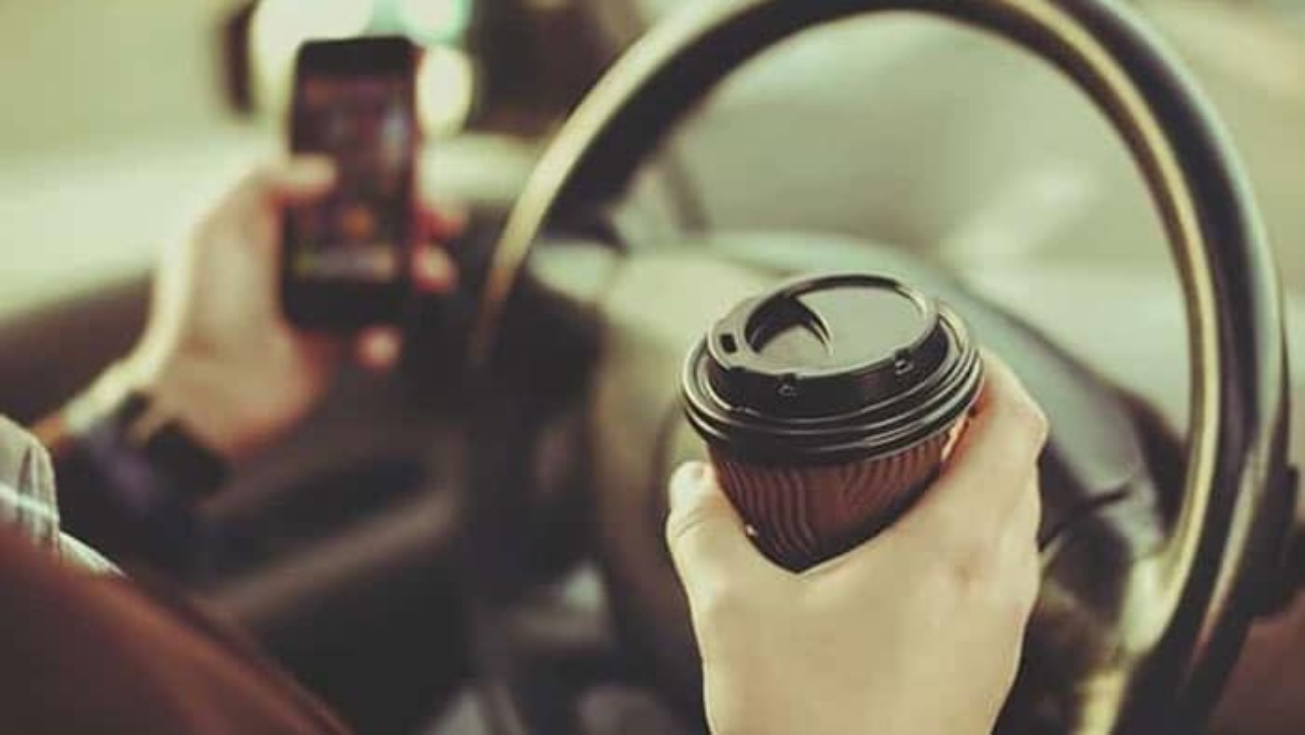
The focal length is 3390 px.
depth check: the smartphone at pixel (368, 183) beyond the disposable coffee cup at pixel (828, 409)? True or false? true
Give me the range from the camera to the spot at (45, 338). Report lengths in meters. Roughly 1.628 m.
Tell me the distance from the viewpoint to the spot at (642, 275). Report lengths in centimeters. It's 129.0 cm away.
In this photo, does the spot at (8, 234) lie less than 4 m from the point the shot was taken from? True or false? true
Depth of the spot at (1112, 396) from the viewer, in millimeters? The camera is 1162 mm from the spot at (1112, 396).
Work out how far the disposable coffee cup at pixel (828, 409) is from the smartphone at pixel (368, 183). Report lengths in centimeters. I'd say 45.5 cm.
